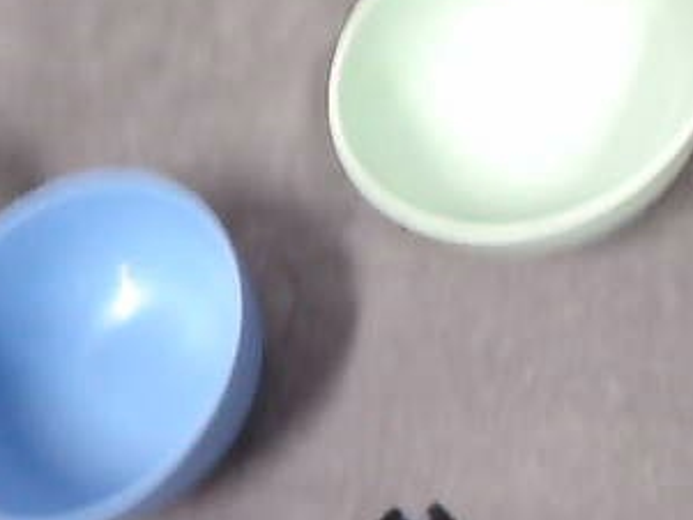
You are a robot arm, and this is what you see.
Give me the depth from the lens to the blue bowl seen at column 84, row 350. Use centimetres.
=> 43.8 centimetres
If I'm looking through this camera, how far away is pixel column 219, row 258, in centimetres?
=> 39.2 centimetres
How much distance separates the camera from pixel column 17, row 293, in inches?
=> 16.9 inches
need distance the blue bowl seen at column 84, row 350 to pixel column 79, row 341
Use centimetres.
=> 0.4 centimetres
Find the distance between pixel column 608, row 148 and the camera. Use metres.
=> 0.383 metres
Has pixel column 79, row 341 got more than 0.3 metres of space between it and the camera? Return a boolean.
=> true
